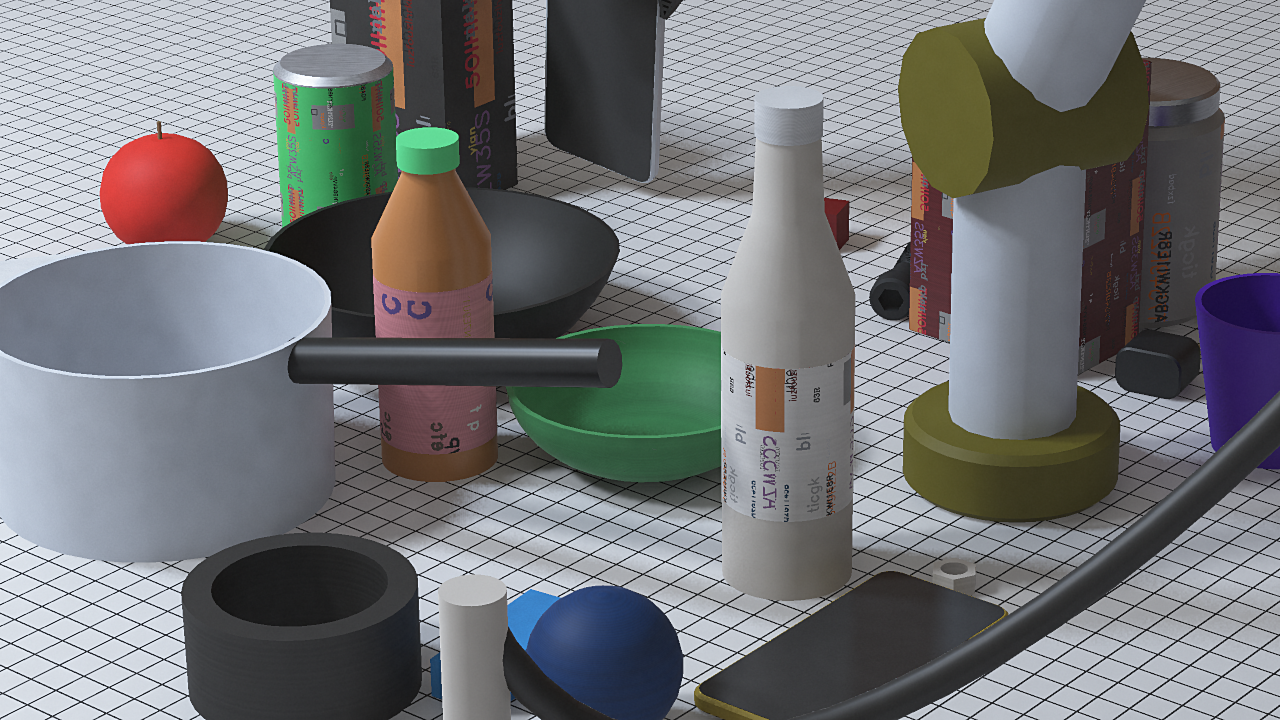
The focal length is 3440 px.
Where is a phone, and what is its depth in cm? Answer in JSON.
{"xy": [847, 649], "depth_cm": 150.2}
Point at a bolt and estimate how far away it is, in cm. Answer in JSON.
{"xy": [893, 290], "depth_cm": 185.8}
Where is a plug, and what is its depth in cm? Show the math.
Position in the image: (1157, 364)
Edges: (1116, 355), (1198, 372)
Size in pixels = sqrt((1198 - 1116)^2 + (372 - 355)^2) = 84 px
Real size ≈ 4.3 cm
Distance from the camera = focal length * real size / size in pixels = 3440 * 4.3 / 84 = 176.1 cm
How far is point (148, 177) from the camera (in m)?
1.92
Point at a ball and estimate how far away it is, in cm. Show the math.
Position in the image: (610, 652)
Edges: (545, 611), (679, 687)
Size in pixels = sqrt((679 - 545)^2 + (687 - 611)^2) = 154 px
Real size ≈ 6.4 cm
Distance from the camera = focal length * real size / size in pixels = 3440 * 6.4 / 154 = 143.0 cm
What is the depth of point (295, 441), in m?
1.62
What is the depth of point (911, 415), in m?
1.66
